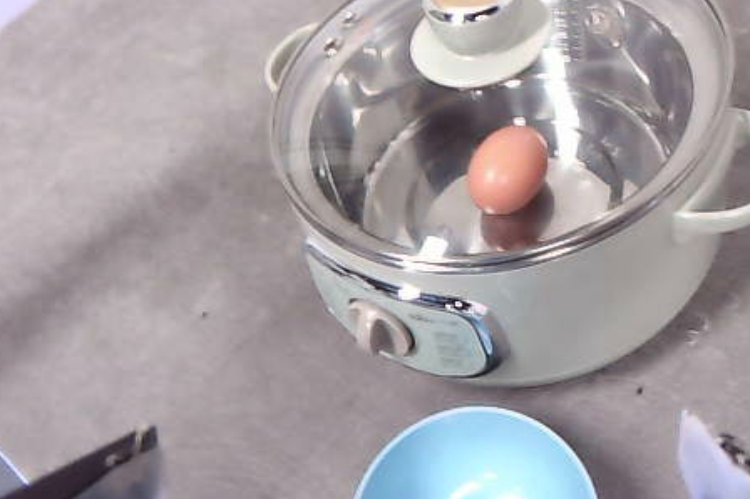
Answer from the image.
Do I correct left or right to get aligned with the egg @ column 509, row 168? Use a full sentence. The egg @ column 509, row 168 is positioned to the gripper's right.
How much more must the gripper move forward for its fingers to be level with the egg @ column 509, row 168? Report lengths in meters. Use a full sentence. For the fingertips to be even with the egg @ column 509, row 168, the arm must advance 0.311 m.
